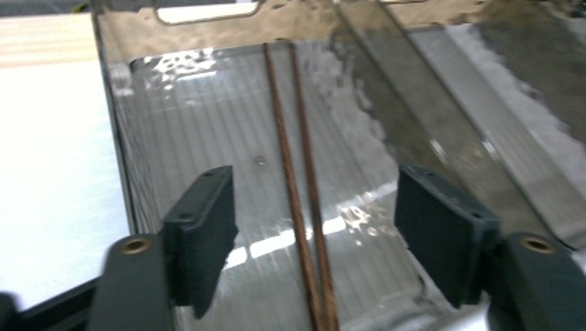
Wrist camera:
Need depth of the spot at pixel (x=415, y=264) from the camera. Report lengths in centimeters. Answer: 20.3
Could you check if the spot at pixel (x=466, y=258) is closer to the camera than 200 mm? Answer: Yep
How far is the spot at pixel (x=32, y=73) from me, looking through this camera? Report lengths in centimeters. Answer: 23.3
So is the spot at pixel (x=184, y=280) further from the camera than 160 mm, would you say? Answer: Nope
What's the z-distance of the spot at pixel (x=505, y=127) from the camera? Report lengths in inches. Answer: 11.2
